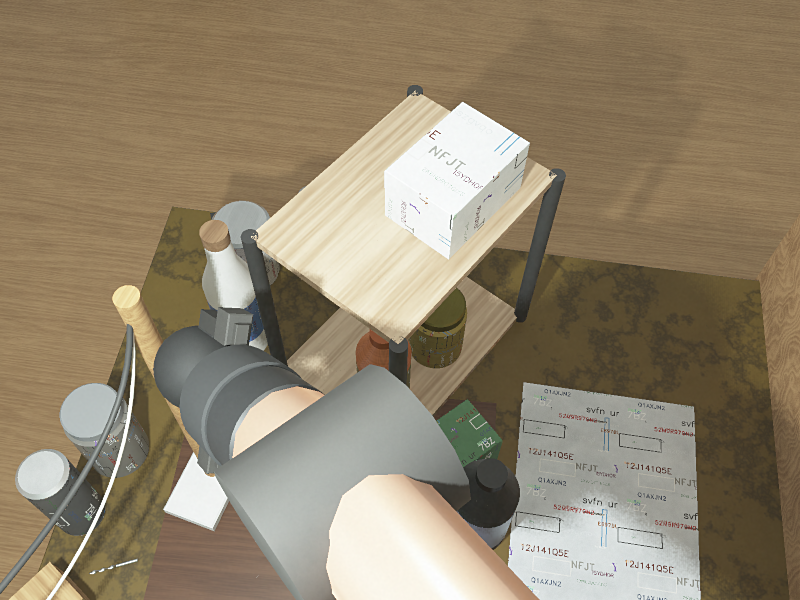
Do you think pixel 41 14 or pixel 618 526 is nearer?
pixel 618 526

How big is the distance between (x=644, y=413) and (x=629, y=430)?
3.1cm

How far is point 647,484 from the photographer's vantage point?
3.200ft

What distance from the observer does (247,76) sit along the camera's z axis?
2.275 m

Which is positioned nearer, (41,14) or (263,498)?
(263,498)

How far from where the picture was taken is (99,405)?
0.888m

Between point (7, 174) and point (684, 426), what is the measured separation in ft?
5.793

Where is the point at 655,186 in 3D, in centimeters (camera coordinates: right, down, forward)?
(63.9, -28.4, 209.0)

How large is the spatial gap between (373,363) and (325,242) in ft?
0.553

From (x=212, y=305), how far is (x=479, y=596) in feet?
2.163

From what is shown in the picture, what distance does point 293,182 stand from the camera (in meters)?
2.083

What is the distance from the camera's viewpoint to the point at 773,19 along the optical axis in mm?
2422

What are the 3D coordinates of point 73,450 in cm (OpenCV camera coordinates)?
(-66.7, 30.7, 170.7)

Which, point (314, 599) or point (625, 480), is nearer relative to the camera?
point (314, 599)

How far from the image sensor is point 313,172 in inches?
82.69

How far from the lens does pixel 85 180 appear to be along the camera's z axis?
2.078 meters

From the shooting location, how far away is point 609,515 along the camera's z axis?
0.955 meters

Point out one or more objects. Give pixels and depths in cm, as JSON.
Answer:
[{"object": "can", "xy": [51, 487], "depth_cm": 82.7}, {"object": "jar", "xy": [441, 333], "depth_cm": 96.3}]
